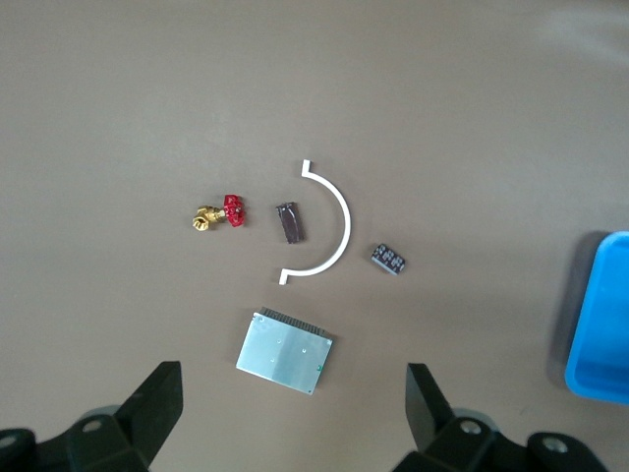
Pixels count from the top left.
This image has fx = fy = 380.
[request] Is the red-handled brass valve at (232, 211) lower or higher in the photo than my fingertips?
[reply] higher
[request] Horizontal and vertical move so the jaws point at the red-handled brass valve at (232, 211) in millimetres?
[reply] left by 118, then up by 68
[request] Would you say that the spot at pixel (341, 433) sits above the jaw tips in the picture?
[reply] no
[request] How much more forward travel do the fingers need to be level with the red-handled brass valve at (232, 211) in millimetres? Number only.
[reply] 415
